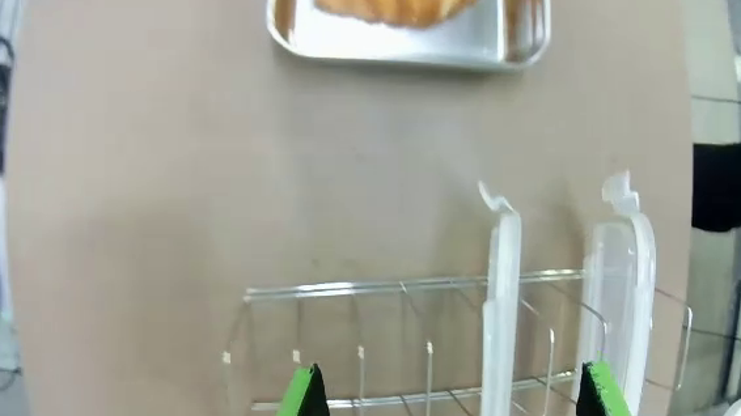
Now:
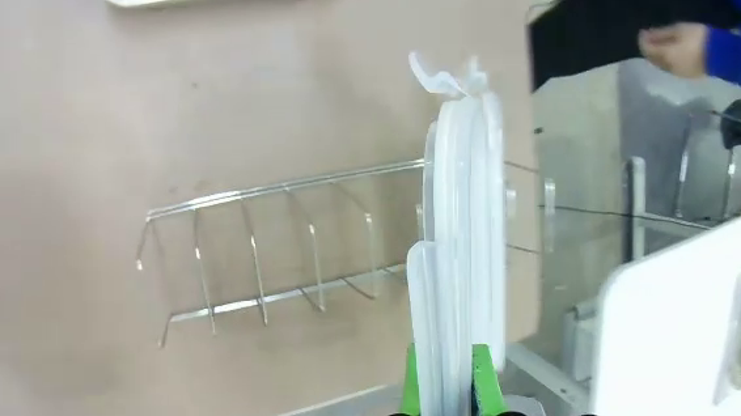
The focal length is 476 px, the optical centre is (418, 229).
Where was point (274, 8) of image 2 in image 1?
[452, 90]
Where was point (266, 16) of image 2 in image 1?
[443, 97]
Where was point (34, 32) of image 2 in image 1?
[187, 61]
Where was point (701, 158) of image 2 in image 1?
out of view
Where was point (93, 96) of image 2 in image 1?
[245, 145]
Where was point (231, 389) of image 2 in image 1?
out of view
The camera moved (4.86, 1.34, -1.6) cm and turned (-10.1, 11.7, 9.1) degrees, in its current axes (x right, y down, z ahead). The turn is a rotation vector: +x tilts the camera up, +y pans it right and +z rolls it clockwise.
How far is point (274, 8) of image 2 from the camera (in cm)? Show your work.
Match in image 1: (452, 90)
Lens distortion: too large to triangulate
Depth by eye ≈ 33.1 cm
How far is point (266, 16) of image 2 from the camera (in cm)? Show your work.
Match in image 1: (443, 97)
Lens distortion: too large to triangulate
Depth by eye ≈ 32.9 cm
